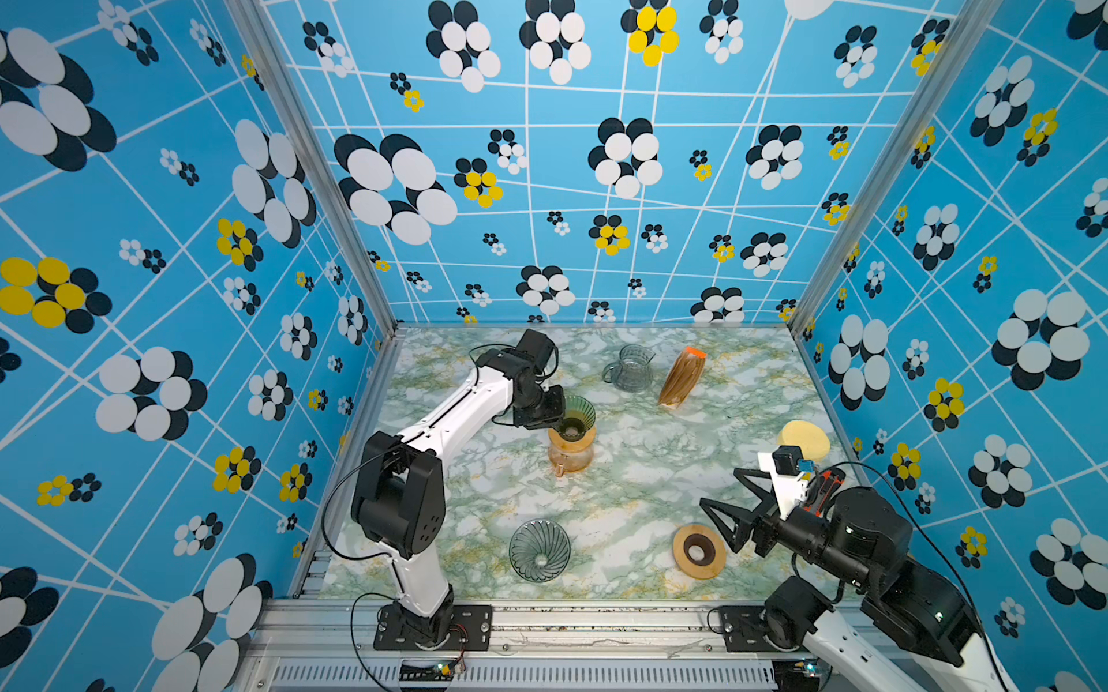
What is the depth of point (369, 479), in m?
0.484
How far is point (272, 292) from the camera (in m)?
0.789
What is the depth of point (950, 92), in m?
0.768
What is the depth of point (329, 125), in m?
0.849
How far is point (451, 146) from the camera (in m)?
0.893
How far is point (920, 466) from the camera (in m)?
0.843
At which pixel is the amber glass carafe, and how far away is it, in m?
(562, 462), 0.958 m
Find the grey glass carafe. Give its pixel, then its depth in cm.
(632, 372), 103.5 cm
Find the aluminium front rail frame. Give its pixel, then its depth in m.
(538, 645), 0.739 m
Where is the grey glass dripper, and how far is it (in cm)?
(539, 550), 82.1 cm
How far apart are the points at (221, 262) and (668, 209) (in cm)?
88.0
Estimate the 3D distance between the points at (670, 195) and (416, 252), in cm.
63.8
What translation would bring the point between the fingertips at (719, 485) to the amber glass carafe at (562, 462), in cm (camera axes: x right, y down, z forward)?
-24.3, 3.5, 30.5
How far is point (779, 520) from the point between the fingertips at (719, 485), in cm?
10.3
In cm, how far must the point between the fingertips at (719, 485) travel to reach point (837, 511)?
18.8
